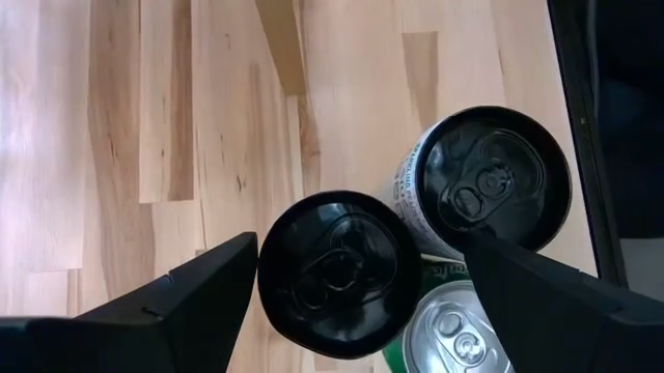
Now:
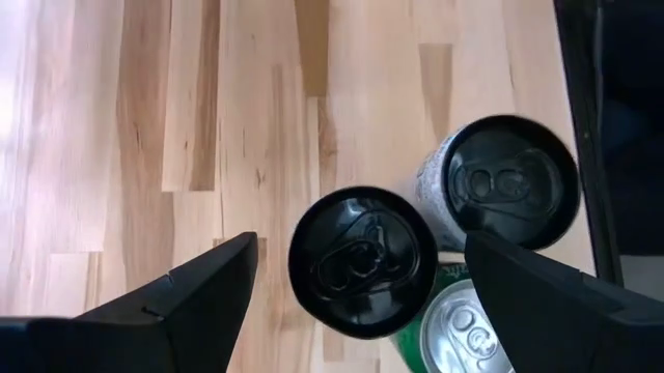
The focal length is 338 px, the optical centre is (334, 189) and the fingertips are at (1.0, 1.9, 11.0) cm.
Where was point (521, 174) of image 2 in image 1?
[502, 168]
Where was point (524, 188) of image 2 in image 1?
[507, 182]
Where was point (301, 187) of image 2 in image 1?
[283, 191]
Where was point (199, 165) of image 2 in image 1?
[177, 173]
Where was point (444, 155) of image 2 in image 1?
[419, 154]
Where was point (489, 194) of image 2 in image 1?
[470, 197]
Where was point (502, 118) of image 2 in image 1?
[484, 111]
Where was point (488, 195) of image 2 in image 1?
[469, 198]
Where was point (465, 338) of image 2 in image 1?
[451, 344]
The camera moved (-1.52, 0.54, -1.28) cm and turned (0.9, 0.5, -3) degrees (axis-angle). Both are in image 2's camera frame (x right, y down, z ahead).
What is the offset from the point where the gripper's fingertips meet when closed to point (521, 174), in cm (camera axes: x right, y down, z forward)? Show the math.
Same point in image 1: (502, 168)
Lens distortion: small
With the camera's turn undone = (502, 168) rotated by (-0.9, -0.5, 3) degrees = (499, 182)
Disparity in x = 499 - 521 = -22 px
Pixels from centre = 499 - 334 = 165 px
Depth = (focal length · move right - pixels from centre · move ahead) / disparity = (338 · (-1.52) - 165 · (-1.28)) / (-22) = (-513.76 - (-211.2)) / (-22) = -302.56 / (-22) = 13.8 cm
Right of the camera = (x - centre x) · depth / focal length = (521 - 334) · 13.8 / 338 = 7.6 cm
Down from the camera = (y - centre y) · depth / focal length = (174 - 189) · 13.8 / 338 = -0.6 cm
Offset = (right, down, depth) - fingertips = (7.6, -0.6, 13.8) - (1.0, 1.9, 11.0) = (6.6, -2.5, 2.8) cm
Between the fingers? no
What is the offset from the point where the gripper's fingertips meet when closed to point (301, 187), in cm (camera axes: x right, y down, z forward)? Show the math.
Same point in image 1: (283, 191)
Lens distortion: small
With the camera's turn undone = (283, 191) rotated by (-0.9, -0.5, 3) degrees = (280, 194)
Disparity in x = 280 - 301 = -21 px
Pixels from centre = 280 - 334 = -54 px
Depth = (focal length · move right - pixels from centre · move ahead) / disparity = (338 · (-1.52) - (-54) · (-1.28)) / (-21) = (-513.76 - 69.12) / (-21) = -582.88 / (-21) = 27.8 cm
Right of the camera = (x - centre x) · depth / focal length = (301 - 334) · 27.8 / 338 = -2.7 cm
Down from the camera = (y - centre y) · depth / focal length = (187 - 189) · 27.8 / 338 = -0.2 cm
Offset = (right, down, depth) - fingertips = (-2.7, -0.2, 27.8) - (1.0, 1.9, 11.0) = (-3.7, -2.1, 16.8) cm
Between the fingers? no
